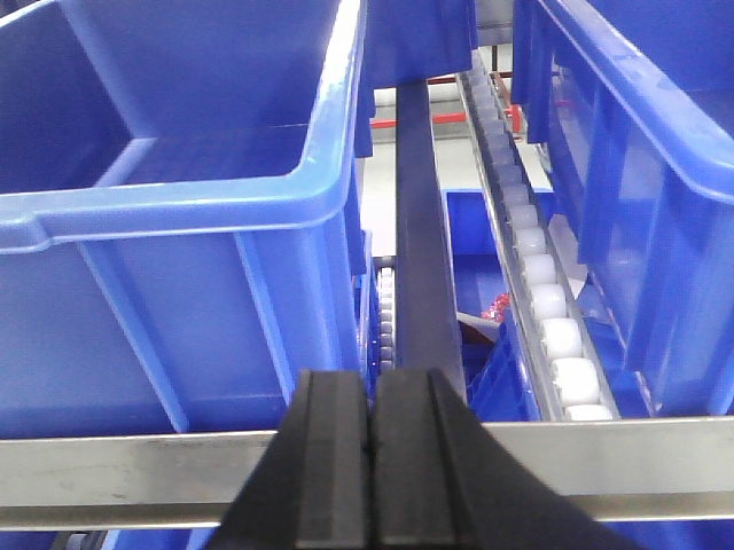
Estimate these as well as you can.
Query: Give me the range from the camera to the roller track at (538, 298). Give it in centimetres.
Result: 41.2cm
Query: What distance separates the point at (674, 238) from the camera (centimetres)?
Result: 26.4cm
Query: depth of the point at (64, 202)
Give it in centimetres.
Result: 22.6cm
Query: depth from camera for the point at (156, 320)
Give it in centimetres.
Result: 26.9cm
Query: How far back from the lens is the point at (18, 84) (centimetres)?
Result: 53.0cm
